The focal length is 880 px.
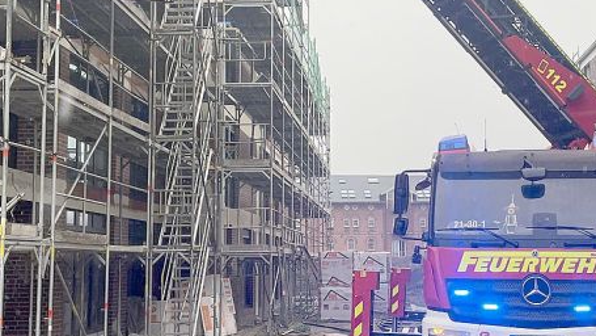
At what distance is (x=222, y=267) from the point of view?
18.7 meters

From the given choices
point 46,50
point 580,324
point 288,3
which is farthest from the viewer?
point 288,3

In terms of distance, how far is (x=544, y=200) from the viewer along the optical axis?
9.12 metres

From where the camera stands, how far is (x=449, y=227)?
30.4 feet

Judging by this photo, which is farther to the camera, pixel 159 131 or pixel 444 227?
pixel 159 131

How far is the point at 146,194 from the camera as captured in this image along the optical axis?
18.9 meters

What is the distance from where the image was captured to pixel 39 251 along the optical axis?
1035cm

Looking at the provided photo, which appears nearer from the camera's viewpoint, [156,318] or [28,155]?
[28,155]

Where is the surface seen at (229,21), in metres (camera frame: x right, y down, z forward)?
(-1.67, -3.62, 21.84)

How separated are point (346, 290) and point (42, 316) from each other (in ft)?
33.8

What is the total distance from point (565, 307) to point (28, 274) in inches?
336

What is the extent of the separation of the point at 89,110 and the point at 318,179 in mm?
24192

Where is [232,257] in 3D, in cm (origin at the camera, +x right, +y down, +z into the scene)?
(-155, 214, 2105)

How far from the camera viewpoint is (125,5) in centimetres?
1446

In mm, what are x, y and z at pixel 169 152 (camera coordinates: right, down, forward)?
(-2290, -270, 15891)

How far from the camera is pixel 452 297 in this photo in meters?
9.01

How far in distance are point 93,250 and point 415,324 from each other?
25.3 feet

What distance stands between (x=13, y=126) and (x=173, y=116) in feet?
14.5

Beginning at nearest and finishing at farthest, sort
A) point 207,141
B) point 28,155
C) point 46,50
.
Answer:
1. point 46,50
2. point 28,155
3. point 207,141

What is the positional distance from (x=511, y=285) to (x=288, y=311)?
1693 centimetres

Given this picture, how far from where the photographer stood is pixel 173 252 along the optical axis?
15.5m

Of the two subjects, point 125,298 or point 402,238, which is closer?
point 402,238

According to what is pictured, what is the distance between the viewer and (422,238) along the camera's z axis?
9.52m
